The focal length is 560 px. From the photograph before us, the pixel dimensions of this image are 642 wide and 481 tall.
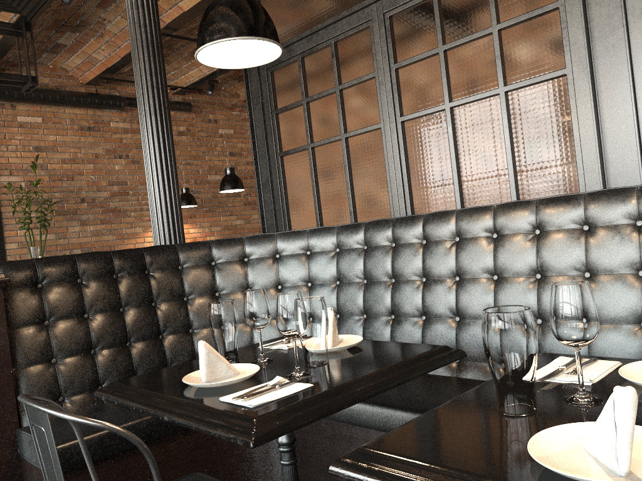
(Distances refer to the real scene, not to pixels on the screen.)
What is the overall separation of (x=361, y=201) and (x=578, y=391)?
2.37 meters

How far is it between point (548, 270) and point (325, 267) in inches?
47.0

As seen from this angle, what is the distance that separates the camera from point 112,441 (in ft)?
7.08

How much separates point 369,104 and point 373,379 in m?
2.15

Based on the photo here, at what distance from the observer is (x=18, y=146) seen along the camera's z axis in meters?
6.65

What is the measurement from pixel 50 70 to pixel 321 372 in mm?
6801

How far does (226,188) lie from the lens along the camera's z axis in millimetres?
6109

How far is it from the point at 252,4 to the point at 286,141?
7.01 feet

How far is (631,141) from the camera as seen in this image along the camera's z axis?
2.32 meters

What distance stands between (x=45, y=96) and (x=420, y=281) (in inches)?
231

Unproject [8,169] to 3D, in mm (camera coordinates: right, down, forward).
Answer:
(-3688, -840, 6562)

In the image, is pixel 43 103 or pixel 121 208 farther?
pixel 121 208

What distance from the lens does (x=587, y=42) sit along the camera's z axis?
7.83 ft

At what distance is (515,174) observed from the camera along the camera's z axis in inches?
107

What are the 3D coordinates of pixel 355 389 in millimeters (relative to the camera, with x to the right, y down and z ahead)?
(92, 394, 1466)

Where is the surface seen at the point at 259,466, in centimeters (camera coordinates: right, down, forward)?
(-28, 104, 256)

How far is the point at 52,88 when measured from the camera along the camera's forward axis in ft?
22.9

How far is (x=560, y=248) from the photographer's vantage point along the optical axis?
2091mm

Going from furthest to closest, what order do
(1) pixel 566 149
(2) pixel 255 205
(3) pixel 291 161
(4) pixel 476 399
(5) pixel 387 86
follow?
(2) pixel 255 205 → (3) pixel 291 161 → (5) pixel 387 86 → (1) pixel 566 149 → (4) pixel 476 399

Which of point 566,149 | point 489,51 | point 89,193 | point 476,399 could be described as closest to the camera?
point 476,399

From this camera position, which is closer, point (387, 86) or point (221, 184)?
point (387, 86)

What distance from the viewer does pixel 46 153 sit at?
6871mm

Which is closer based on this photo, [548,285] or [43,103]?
[548,285]
